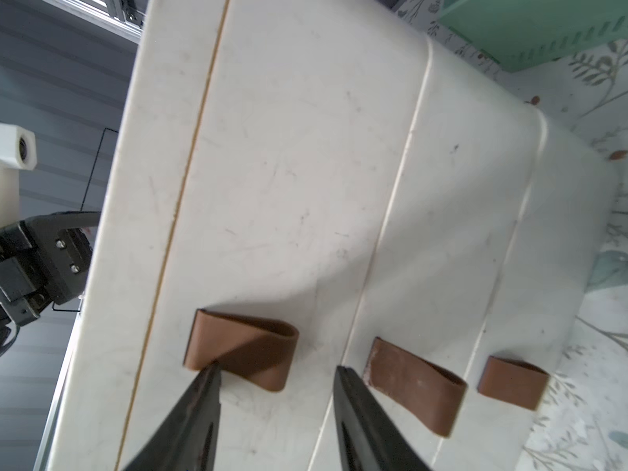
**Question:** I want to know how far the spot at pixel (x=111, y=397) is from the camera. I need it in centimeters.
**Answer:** approximately 7.8cm

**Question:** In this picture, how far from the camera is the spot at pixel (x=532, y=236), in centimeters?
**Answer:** approximately 14.9cm

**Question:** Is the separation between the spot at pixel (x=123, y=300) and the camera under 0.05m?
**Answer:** nope

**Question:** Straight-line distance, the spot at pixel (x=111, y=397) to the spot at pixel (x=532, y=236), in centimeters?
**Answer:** approximately 19.5cm

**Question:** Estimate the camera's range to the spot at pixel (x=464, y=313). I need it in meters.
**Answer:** approximately 0.137m

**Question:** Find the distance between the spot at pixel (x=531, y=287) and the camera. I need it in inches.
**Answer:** approximately 6.2in

